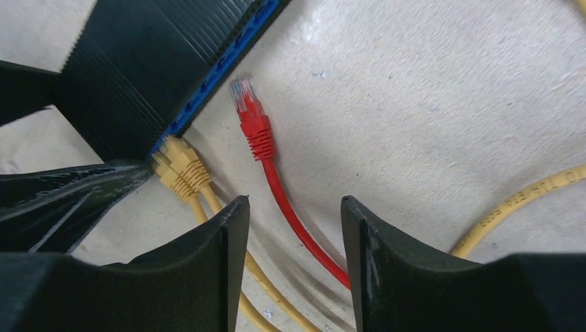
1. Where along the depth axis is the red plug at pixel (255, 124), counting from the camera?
around 15.6 cm
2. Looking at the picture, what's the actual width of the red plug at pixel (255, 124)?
around 1.4 cm
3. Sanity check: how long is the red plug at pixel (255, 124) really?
around 4.6 cm
